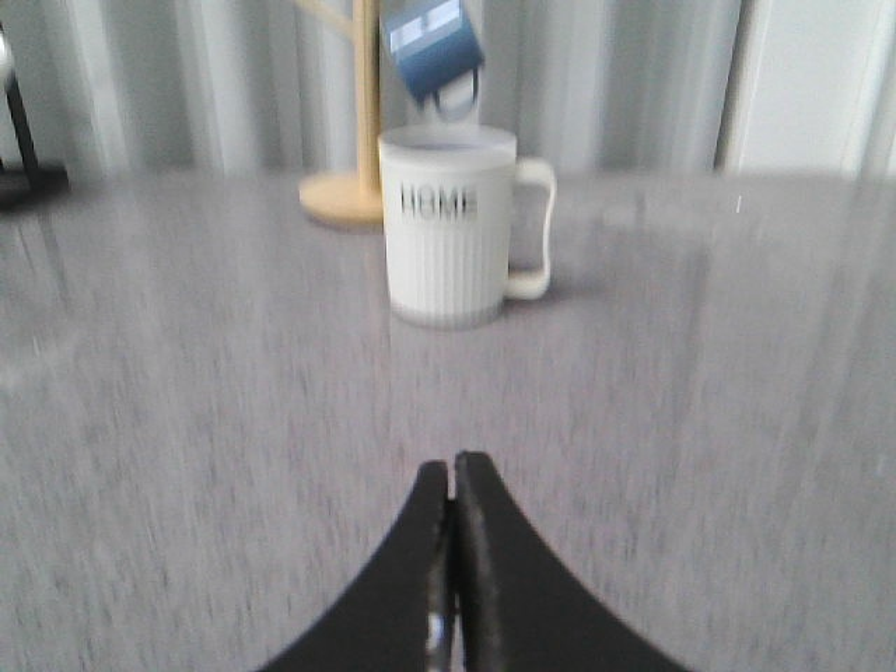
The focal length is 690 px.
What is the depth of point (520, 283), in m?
0.448
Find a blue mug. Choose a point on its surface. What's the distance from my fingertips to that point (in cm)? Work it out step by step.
Where the fingertips would meet: at (461, 509), depth ~ 11.7 cm
Blue mug: at (430, 41), depth ~ 55.6 cm
Ahead = object depth - fingertip depth = 55.6 - 11.7 = 43.9 cm
Right of the fingertips ~ -1.4 cm
Down from the fingertips ~ -25.5 cm
Distance = sqrt(ahead**2 + right**2 + down**2) = sqrt(43.9**2 + (-1.4)**2 + (-25.5)**2) = 50.8 cm
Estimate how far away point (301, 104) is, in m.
0.762
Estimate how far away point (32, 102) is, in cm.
74.4
